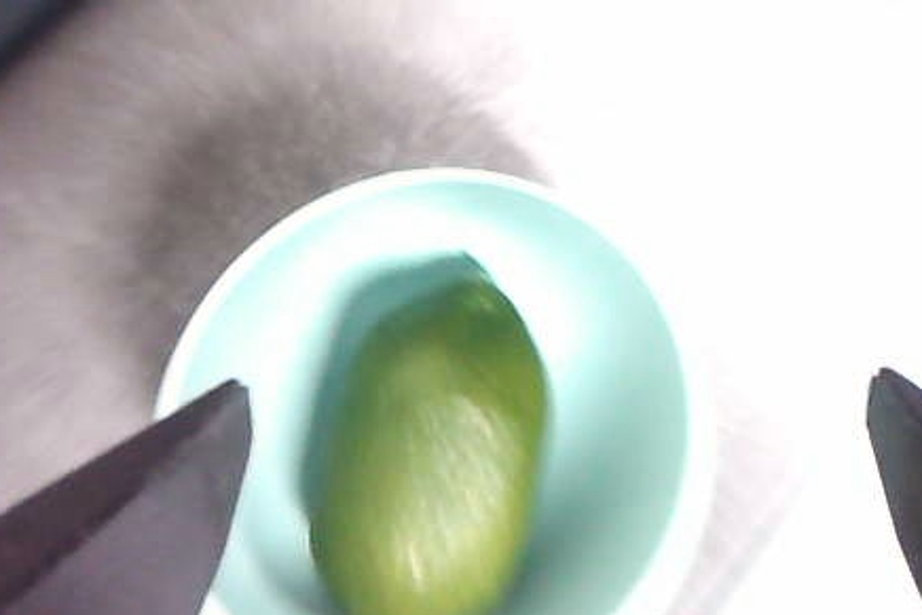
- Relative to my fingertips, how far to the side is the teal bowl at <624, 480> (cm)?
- right: 1.4 cm
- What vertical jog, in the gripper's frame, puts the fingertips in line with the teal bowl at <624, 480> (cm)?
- down: 8.3 cm
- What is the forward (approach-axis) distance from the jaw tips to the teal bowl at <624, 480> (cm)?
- 8.9 cm
